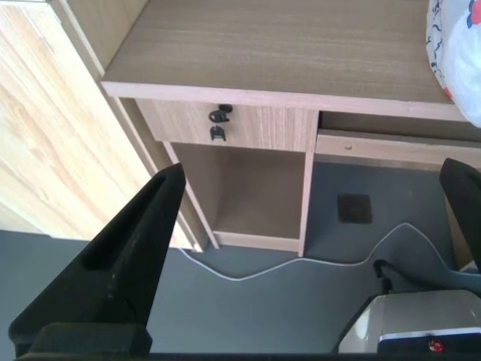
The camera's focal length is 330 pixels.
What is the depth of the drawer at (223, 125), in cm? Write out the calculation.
Real size ~ 27.1 cm
Edges: (146, 120), (315, 131)
Size in the image = sqrt((315 - 146)**2 + (131 - 120)**2) = 169 px
Depth = focal length * real size / size in the image = 330 * 27.1 / 169 = 52.9 cm
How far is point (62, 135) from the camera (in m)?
0.559
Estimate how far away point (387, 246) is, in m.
1.015
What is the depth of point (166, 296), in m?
0.940
